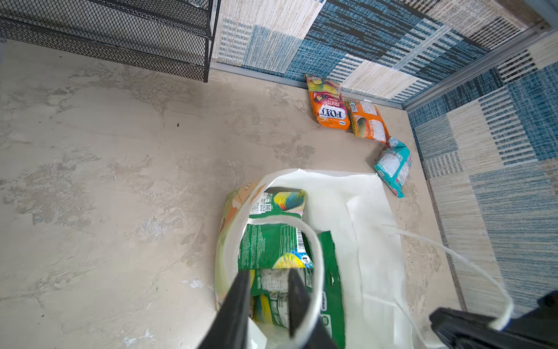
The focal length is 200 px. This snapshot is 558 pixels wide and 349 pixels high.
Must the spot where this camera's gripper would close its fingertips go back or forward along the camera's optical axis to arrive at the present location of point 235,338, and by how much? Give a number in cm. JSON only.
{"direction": "back", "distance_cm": 3.6}

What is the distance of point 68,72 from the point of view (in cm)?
37.1

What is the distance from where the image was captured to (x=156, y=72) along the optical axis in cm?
43.6

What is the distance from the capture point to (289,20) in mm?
445

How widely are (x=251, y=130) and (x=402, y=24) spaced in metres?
0.445

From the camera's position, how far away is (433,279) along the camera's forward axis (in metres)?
0.596

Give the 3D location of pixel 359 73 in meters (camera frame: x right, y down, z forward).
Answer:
(0.292, -0.285, 0.621)

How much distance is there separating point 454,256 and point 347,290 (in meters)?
0.659

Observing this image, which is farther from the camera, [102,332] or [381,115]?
[381,115]

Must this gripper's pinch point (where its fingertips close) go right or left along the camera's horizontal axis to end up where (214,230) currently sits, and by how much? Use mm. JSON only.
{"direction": "left", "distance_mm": 108}

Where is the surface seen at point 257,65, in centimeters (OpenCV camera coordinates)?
(-3.1, -27.2, 54.9)

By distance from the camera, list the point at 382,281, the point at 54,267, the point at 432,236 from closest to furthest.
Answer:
1. the point at 382,281
2. the point at 54,267
3. the point at 432,236

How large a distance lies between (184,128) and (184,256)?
0.242 metres

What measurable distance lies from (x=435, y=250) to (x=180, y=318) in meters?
0.758

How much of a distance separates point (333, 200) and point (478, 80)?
0.722m

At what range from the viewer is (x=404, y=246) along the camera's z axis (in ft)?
1.920

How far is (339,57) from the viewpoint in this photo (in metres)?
0.555

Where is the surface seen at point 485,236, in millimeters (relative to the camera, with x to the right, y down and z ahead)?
(664, 193, 596)

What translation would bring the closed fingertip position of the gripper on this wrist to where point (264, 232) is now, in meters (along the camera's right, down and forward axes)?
(-0.005, 0.038, 0.197)

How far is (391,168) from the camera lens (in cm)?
58.9

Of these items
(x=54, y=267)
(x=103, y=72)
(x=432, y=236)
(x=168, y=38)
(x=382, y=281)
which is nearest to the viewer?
(x=382, y=281)

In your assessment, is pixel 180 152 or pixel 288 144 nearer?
pixel 180 152

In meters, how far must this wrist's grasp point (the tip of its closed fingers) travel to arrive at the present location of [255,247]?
0.198

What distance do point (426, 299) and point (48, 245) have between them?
34.53 inches

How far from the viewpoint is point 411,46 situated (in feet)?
1.785

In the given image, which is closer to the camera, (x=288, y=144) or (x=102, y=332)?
(x=102, y=332)

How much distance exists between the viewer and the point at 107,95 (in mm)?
386
